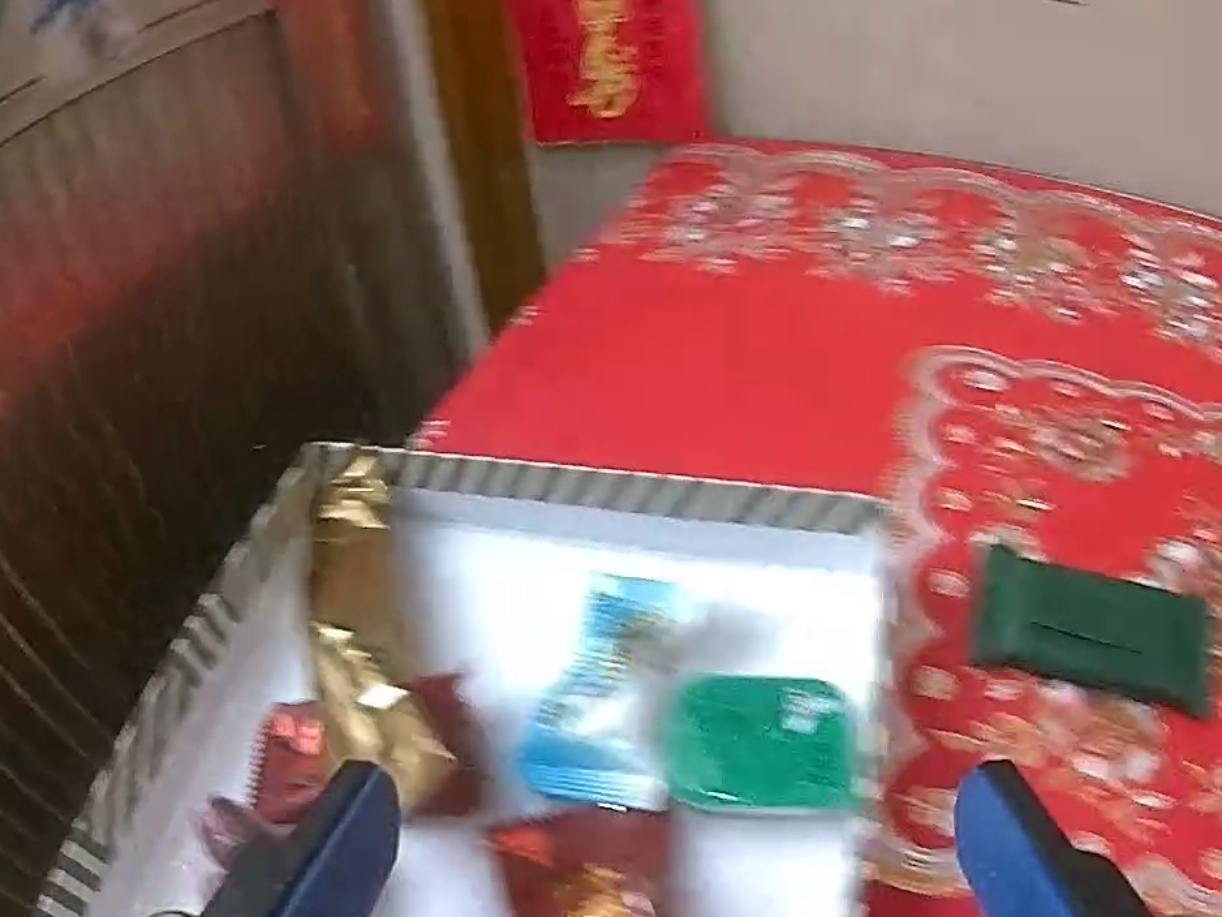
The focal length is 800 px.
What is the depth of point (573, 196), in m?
0.706
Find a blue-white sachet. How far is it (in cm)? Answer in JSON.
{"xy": [599, 693], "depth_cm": 22.6}
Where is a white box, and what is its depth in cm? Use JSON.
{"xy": [554, 511], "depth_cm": 28.9}
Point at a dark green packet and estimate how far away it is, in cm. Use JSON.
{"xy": [1088, 644], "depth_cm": 24.6}
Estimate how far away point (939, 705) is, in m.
0.246
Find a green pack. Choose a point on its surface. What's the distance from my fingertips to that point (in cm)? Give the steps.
Where the fingertips would meet: pixel (672, 771), depth ≈ 13.1 cm
Green pack: pixel (762, 745), depth ≈ 22.1 cm
Ahead = object depth - fingertip depth = 22.1 - 13.1 = 9.0 cm
Right of the fingertips ≈ 2.5 cm
Down from the fingertips ≈ 1.7 cm
Total distance = √(ahead² + right² + down²) = √(9.0² + 2.5² + 1.7²) = 9.5 cm
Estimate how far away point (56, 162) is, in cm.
29.6
